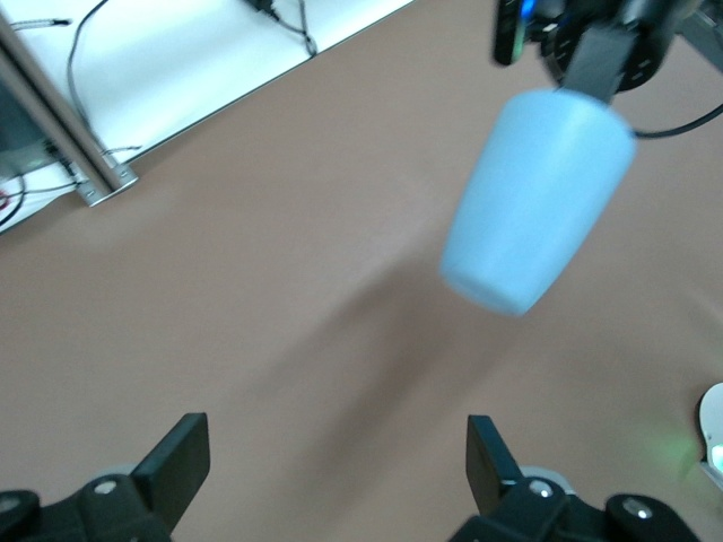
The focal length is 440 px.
From where this photo was taken, how far away is point (258, 315), in cm? No need to be exact. Just the number.
Answer:
67
How far from point (350, 131) is point (144, 42), in cm? No need to be exact. Just the number.
Answer:
41
Any cup in view? True or false?
Answer:
True
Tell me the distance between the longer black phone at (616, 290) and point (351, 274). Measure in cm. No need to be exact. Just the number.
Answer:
No longer black phone visible
